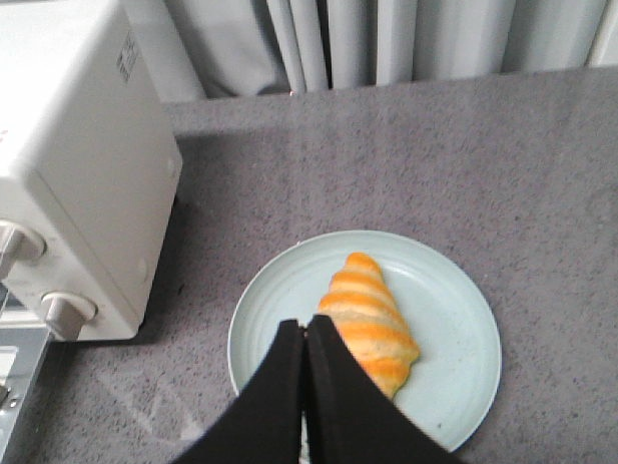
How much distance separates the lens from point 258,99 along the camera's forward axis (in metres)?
0.627

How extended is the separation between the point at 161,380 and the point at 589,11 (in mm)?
591

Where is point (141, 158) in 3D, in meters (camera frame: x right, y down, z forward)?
(-0.137, -0.060, 0.403)

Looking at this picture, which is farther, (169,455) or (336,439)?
(169,455)

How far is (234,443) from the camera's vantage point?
0.067 meters

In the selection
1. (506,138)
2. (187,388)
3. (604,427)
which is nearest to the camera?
(604,427)

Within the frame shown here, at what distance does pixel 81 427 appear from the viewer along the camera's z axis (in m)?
0.374

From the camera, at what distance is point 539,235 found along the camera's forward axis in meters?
0.445

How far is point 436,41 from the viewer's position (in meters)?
0.587

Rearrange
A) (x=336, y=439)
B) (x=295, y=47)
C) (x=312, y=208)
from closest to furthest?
(x=336, y=439)
(x=312, y=208)
(x=295, y=47)

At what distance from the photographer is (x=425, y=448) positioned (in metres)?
0.066

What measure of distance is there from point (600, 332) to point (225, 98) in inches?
19.17

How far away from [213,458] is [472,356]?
34.3cm

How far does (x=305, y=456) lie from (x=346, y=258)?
343 millimetres

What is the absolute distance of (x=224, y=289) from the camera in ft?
1.452

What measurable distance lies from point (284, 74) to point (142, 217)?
0.329 m

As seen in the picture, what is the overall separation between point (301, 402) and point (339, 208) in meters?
0.410

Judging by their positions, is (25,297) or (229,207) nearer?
(25,297)

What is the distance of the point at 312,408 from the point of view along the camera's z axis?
3.62 inches

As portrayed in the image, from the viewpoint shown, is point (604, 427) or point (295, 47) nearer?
point (604, 427)

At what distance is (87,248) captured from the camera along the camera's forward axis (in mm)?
312

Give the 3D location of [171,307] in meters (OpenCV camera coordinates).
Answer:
(-0.121, 0.066, 0.435)

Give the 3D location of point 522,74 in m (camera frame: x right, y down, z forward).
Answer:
(0.263, -0.194, 0.605)
